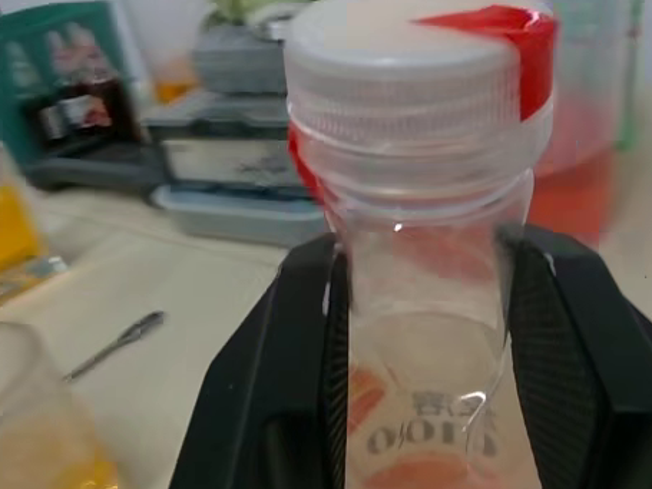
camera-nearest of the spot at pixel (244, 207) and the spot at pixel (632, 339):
The spot at pixel (632, 339).
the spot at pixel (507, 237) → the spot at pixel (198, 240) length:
413mm.
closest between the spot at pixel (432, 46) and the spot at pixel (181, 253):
The spot at pixel (432, 46).
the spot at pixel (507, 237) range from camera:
82mm.
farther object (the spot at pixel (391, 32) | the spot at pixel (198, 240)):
The spot at pixel (198, 240).
